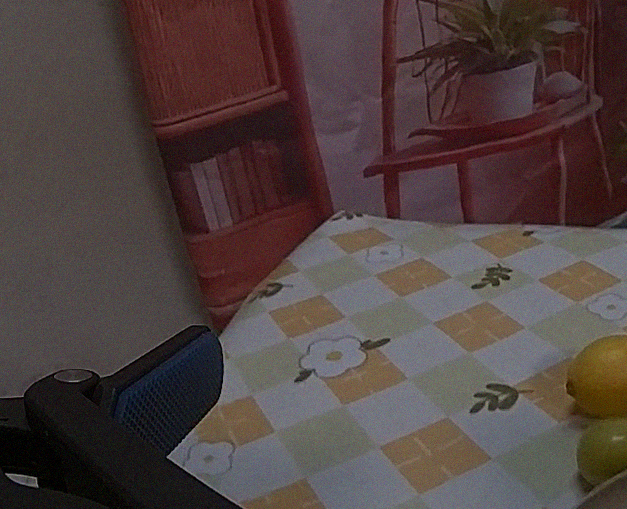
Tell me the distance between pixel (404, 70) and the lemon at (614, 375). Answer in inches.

The 3D distance between pixel (404, 70) and the lemon at (614, 375) comes to 26.2 inches.

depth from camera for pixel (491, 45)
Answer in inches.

By my estimate, pixel (491, 45) is 39.8 inches from the camera.

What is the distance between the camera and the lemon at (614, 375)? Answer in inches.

The camera is separated from the lemon at (614, 375) by 16.4 inches.

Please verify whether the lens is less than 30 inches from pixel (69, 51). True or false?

False

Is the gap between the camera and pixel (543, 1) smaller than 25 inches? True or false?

False

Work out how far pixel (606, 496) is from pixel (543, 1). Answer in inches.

Between pixel (606, 496) and pixel (543, 1), the distance is 34.3 inches.

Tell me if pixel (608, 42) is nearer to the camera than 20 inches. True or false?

False

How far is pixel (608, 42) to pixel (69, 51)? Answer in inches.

The direct distance between pixel (608, 42) and pixel (69, 51) works out to 36.3 inches.

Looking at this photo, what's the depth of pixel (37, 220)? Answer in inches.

From where the picture was taken, pixel (37, 220) is about 46.7 inches away.

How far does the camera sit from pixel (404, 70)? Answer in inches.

The distance from the camera to pixel (404, 70) is 38.6 inches.

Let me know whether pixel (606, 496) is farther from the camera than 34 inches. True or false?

False

